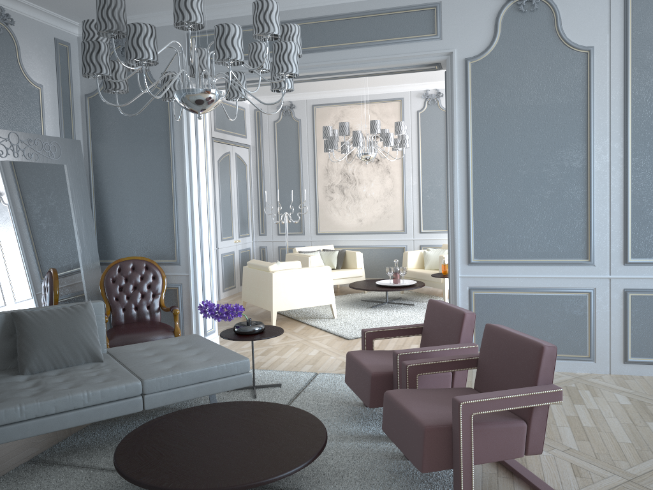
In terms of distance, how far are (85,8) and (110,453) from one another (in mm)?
3275

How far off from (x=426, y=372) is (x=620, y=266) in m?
1.91

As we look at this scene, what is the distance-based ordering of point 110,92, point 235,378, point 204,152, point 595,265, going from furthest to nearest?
point 204,152 > point 595,265 > point 235,378 > point 110,92

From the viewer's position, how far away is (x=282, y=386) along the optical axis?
3.73m

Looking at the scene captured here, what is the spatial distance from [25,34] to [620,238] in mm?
4467

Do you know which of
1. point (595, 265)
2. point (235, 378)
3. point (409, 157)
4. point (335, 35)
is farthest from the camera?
point (409, 157)

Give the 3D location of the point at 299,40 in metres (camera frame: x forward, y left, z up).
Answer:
(2.67, 0.13, 0.92)

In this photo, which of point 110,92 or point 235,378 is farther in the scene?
point 235,378

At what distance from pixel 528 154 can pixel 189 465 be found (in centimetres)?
293

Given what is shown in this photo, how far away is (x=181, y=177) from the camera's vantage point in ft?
15.0

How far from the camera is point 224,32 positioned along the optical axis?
7.21 feet

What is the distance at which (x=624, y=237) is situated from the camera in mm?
3732

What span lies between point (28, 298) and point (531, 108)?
3719 mm

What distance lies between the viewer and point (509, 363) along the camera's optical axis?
2.43 meters

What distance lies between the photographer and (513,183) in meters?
3.90

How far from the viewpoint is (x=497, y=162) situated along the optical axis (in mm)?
3915

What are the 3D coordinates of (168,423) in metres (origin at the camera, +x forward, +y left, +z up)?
(2.58, 0.72, -0.86)

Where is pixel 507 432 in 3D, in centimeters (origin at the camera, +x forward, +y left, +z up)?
(224, -72, -78)

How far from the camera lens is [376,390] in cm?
284

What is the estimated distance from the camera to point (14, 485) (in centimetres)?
251

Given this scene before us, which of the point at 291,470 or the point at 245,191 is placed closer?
the point at 291,470

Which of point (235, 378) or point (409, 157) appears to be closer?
point (235, 378)

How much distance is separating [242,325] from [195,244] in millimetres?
1222
